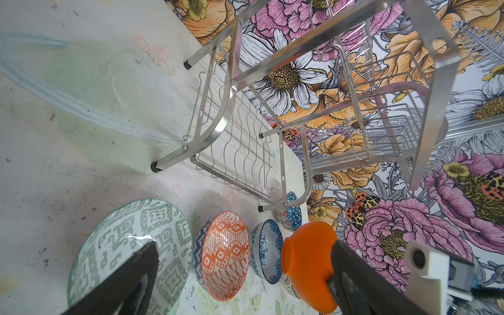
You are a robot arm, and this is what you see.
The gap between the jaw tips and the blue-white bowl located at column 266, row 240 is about 39.0 centimeters.
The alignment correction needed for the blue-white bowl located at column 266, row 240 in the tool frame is 5.7 centimeters right and 29.9 centimeters down.
